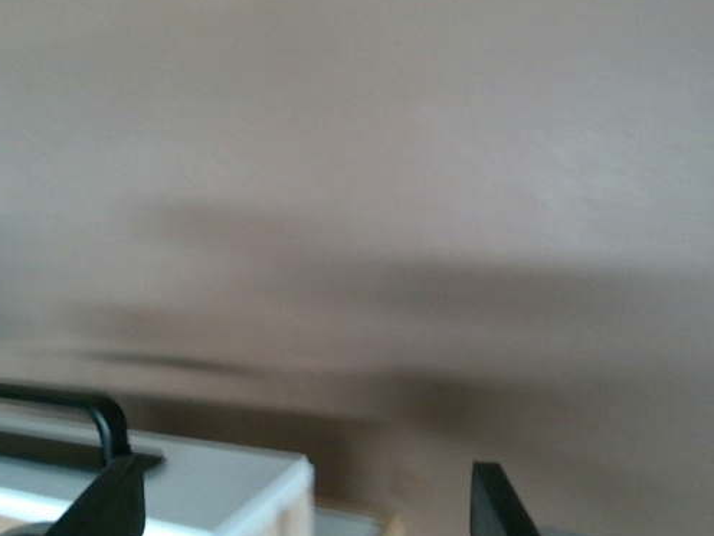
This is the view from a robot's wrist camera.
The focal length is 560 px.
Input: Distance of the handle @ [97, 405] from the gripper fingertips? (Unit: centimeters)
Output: About 14.4 centimeters from the handle @ [97, 405].
